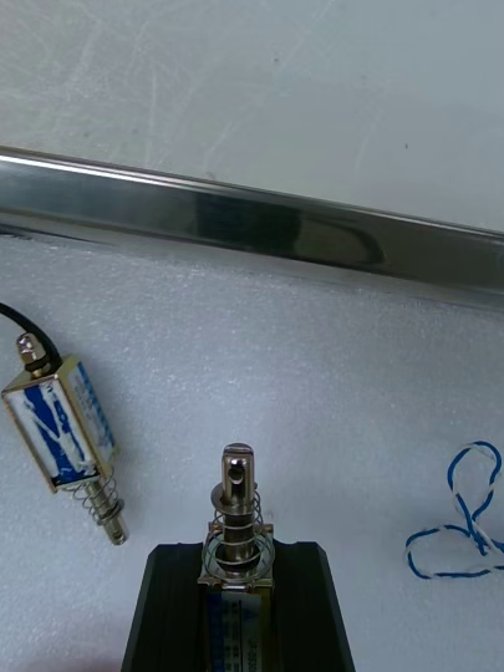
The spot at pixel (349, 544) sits 14cm from the camera.
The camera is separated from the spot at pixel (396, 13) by 11cm.
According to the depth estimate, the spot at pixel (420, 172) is 12cm from the camera.
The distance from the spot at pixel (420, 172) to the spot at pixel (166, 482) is 11cm.
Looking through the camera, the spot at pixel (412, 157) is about 12cm away.
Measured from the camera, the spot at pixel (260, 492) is 14cm away.
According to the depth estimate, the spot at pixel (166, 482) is 14cm from the camera.
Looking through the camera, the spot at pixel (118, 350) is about 13cm away.
